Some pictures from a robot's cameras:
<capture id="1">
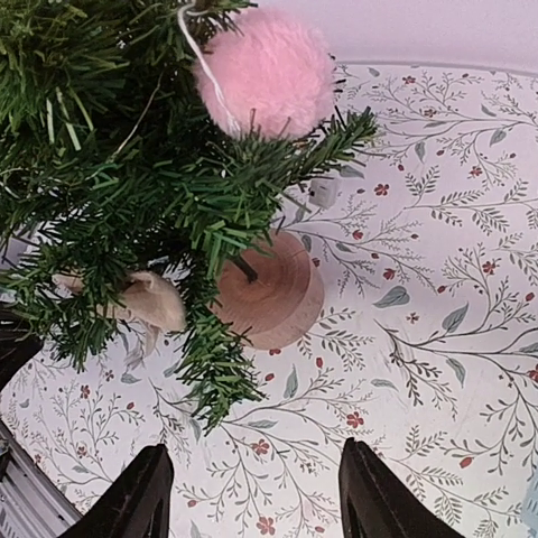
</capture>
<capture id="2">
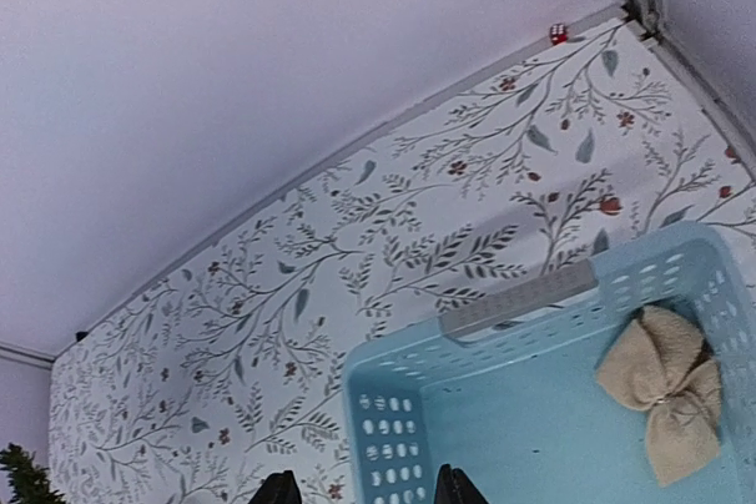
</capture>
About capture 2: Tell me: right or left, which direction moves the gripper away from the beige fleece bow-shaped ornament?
left
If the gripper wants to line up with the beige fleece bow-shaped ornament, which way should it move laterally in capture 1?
left
